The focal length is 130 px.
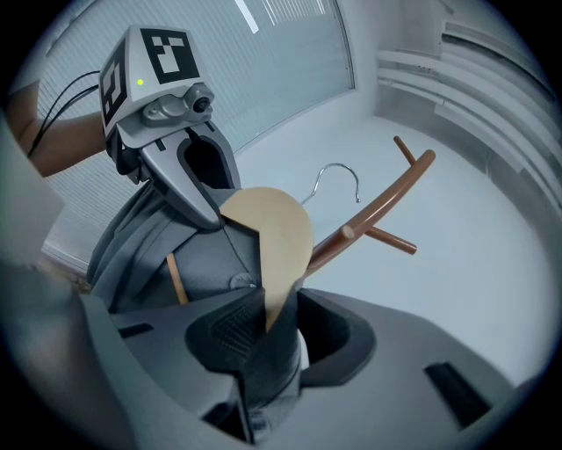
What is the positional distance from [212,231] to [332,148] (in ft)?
3.079

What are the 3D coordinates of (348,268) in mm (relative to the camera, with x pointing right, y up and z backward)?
(252, -171, -460)

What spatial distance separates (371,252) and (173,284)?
0.573 meters

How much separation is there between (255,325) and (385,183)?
0.794m

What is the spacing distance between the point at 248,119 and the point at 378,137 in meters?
0.891

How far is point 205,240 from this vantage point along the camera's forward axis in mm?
112

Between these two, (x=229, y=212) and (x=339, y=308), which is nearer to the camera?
(x=339, y=308)

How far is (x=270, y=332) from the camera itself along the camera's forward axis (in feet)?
0.305

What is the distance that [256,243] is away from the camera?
121 mm

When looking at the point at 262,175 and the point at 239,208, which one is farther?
the point at 262,175

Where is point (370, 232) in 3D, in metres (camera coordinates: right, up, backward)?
(0.128, -0.013, -0.172)

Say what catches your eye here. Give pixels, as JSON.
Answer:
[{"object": "hanger", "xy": [273, 236]}]

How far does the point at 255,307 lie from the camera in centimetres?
8.7

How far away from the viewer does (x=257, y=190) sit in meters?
0.130

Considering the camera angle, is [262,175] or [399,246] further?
[262,175]

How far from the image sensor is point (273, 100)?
1.870ft

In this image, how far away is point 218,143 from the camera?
130 mm

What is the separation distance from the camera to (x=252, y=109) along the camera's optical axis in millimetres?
559
